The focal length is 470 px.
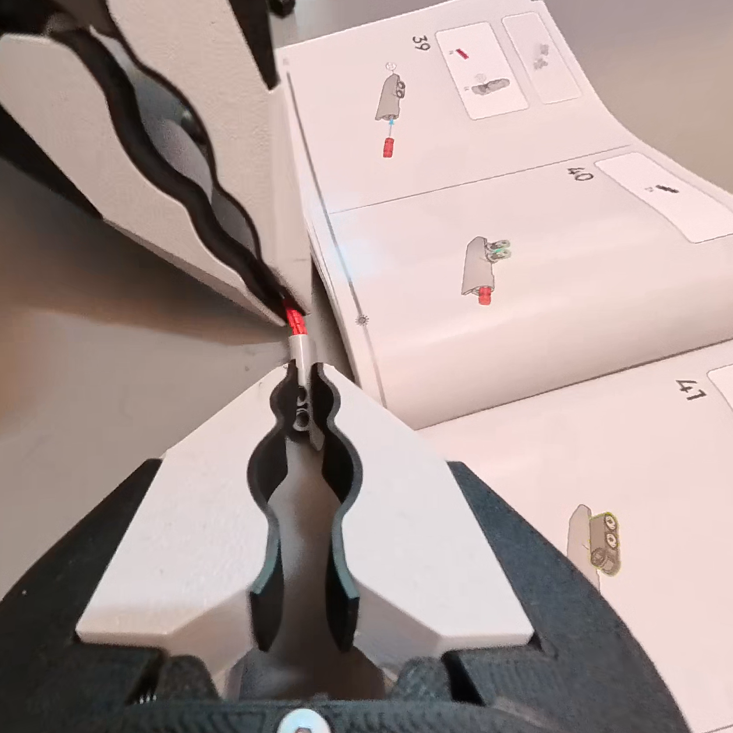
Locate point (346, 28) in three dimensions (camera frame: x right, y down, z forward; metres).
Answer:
(-0.012, -0.154, 0.236)

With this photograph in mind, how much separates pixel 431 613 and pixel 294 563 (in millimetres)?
83

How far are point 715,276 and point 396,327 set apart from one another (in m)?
0.093

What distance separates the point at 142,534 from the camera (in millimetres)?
71

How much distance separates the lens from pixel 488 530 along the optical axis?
8.1 cm

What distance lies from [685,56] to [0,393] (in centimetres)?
30.6

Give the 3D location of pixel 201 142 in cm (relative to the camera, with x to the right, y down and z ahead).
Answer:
(-7.0, -9.1, 19.5)

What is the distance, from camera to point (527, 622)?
66 mm

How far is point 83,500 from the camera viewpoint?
0.141 m

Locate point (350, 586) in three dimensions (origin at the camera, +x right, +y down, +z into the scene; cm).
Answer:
(-0.3, 3.3, 6.8)

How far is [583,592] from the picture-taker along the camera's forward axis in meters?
0.071

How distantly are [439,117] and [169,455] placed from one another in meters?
0.184

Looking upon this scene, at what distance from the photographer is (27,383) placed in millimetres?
157

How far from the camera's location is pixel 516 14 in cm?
23.9

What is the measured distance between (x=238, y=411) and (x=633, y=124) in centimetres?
20.1

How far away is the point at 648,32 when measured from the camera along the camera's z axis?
0.236m

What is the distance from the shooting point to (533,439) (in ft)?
0.507
